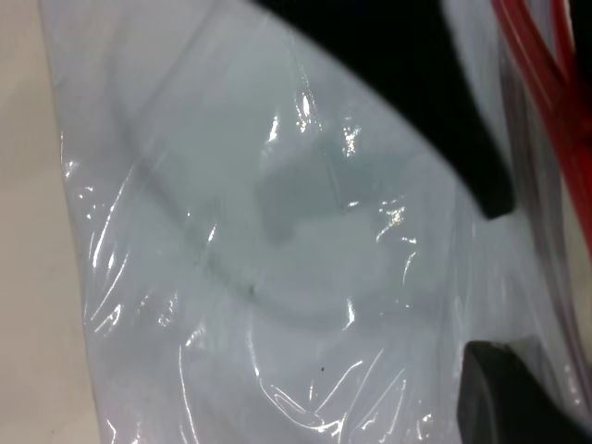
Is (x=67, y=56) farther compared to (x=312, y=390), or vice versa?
(x=67, y=56)

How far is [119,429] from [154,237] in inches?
3.03

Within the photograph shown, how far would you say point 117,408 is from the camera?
0.732 feet

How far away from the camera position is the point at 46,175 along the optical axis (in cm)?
25.6

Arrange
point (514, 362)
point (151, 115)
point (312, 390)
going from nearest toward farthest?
point (514, 362) → point (312, 390) → point (151, 115)

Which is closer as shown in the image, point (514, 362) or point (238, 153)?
point (514, 362)

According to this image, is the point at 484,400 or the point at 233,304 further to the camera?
the point at 233,304

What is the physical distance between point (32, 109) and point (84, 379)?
12.9 centimetres

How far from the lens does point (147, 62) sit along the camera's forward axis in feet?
0.847

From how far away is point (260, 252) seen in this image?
0.225 m

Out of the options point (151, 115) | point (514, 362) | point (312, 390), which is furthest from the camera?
point (151, 115)

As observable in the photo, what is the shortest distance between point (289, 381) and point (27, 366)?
0.112 metres

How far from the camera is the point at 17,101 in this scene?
0.270 meters

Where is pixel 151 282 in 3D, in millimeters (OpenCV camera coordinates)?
(-58, 23, 233)

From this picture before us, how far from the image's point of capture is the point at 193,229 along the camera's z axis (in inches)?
9.21

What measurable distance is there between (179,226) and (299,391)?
83 mm

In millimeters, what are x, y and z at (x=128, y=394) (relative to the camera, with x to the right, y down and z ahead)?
(-64, 66, 224)

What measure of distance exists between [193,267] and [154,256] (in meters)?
0.019

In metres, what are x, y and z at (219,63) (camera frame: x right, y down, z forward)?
(-0.031, -0.072, 0.250)

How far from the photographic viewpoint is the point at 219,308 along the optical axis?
0.734ft

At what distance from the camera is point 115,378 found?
22.6 centimetres

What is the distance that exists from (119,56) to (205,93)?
0.049 metres

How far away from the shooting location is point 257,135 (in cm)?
23.8
